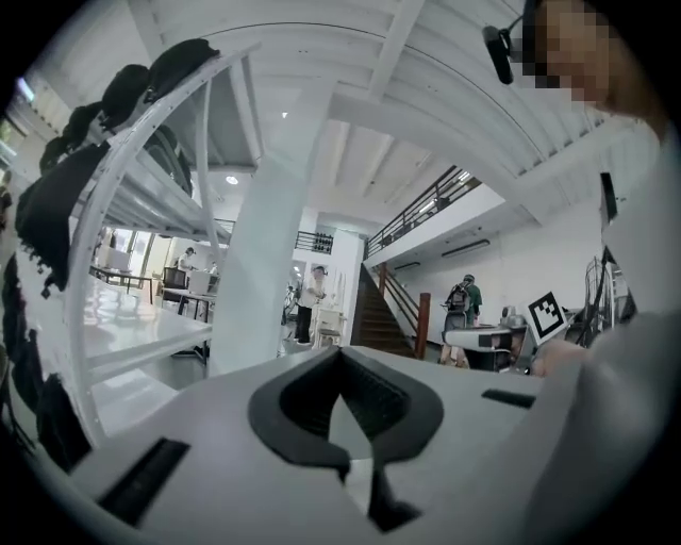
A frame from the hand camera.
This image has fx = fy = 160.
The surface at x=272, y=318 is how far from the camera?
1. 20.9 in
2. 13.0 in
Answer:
1
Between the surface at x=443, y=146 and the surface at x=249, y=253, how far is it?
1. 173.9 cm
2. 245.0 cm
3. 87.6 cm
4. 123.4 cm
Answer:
1
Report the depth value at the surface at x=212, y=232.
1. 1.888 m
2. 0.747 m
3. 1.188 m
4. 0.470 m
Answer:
4
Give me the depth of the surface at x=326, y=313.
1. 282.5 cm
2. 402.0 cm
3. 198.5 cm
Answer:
1
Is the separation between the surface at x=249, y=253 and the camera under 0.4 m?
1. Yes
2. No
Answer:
2
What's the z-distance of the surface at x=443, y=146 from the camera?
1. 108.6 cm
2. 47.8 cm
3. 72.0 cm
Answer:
1
